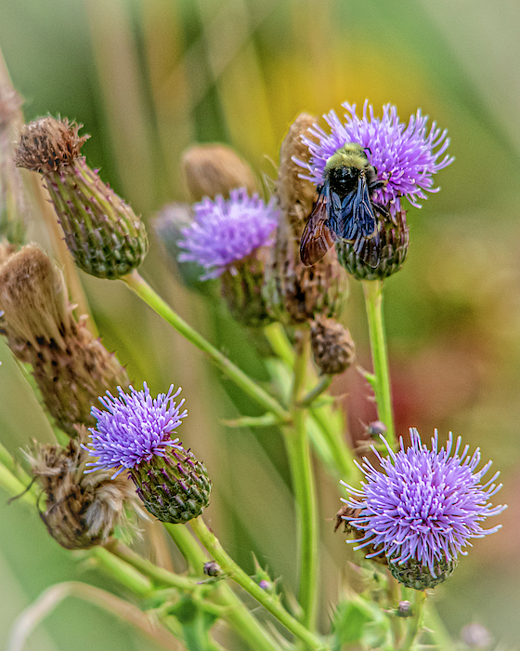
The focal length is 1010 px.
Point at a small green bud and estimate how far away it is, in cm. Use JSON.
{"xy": [84, 200], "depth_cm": 12.6}
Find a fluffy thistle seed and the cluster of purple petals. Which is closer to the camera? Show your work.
Fluffy thistle seed: pixel (284, 260), depth ≈ 13.1 cm
Cluster of purple petals: pixel (423, 502), depth ≈ 10.6 cm
Comparison: 10.6 < 13.1
Answer: cluster of purple petals
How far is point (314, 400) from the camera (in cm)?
13.0
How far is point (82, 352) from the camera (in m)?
0.126
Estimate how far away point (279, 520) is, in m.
0.166
